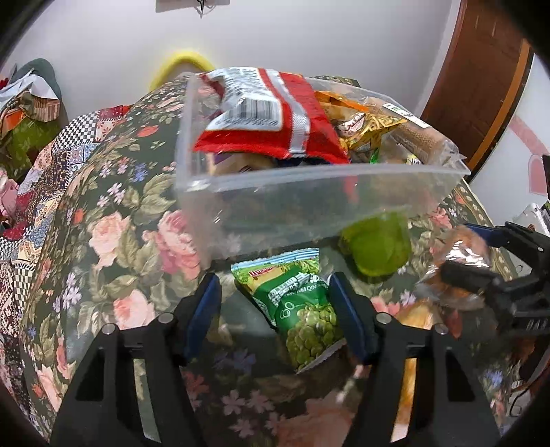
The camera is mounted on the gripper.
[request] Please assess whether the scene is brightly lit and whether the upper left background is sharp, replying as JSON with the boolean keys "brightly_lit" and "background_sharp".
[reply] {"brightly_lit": true, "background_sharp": false}
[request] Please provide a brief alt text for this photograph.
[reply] A robotic gripper reaches toward a small packet on a dark floral cloth in front of a clear bin.
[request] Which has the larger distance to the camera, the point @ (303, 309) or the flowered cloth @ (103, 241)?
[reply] the flowered cloth
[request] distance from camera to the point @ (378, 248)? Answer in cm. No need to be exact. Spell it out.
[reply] twelve centimetres
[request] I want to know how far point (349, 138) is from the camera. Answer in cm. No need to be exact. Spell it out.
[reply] fifteen centimetres
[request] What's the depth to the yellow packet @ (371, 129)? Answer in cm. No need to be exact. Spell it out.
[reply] fifteen centimetres
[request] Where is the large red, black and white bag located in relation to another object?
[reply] The large red, black and white bag is in the clear plastic container.
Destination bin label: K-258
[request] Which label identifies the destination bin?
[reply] The destination bin is labelled K-258.
